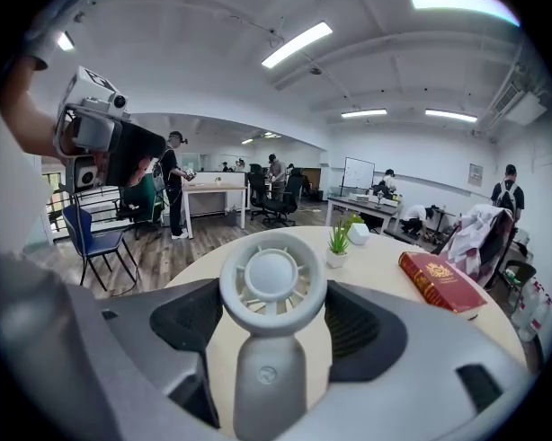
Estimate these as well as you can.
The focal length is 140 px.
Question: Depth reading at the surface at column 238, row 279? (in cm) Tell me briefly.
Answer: Maybe 8.3 centimeters.

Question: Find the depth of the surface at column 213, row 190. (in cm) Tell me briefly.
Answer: 191.0 centimeters.

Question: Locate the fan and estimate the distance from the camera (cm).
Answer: column 271, row 277, 7.8 centimeters

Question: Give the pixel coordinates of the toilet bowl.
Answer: I can't see the toilet bowl here.

